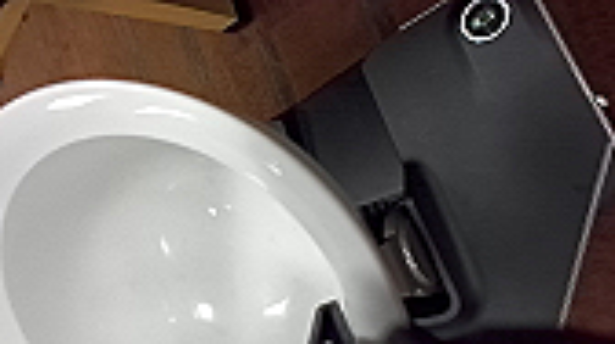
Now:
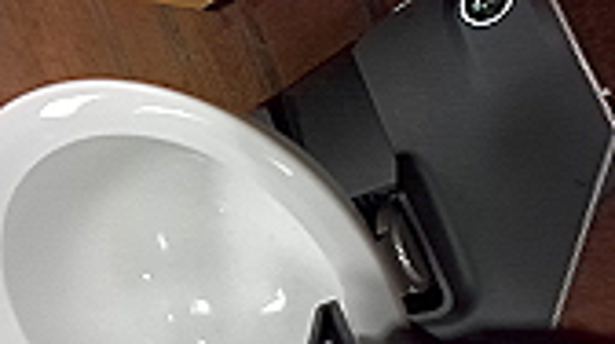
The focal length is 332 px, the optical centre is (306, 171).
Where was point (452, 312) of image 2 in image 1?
[459, 316]
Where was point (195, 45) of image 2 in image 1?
[214, 64]
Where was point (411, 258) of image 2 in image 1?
[418, 261]
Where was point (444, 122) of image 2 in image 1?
[449, 132]
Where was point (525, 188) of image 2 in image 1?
[528, 194]
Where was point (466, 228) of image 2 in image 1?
[472, 233]
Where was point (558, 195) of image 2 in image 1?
[560, 200]
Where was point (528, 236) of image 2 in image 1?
[533, 240]
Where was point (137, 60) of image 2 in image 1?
[159, 78]
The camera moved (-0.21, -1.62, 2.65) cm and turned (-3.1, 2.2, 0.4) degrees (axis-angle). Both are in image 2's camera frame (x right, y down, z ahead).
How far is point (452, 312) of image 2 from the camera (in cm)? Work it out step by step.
In image 1: (459, 316)
Lens distortion: small
With the camera's turn undone = (459, 316) rotated by (3.1, -2.2, -0.4) degrees = (442, 292)
Disparity in y = 292 - 312 = -20 px
Pixels from centre = 292 - 171 = 121 px
Depth = (focal length * move down - pixels from centre * move ahead) / disparity = (332 * (-1.62) - 121 * 2.65) / (-20) = (-537.84 - 320.65) / (-20) = -858.49 / (-20) = 42.9 cm
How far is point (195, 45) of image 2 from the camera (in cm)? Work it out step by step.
In image 1: (214, 64)
Lens distortion: small
With the camera's turn undone = (214, 64) rotated by (3.1, -2.2, -0.4) degrees = (197, 43)
Disparity in x = 197 - 195 = 2 px, too small to triangulate
Depth by eye ~ 100.0 cm
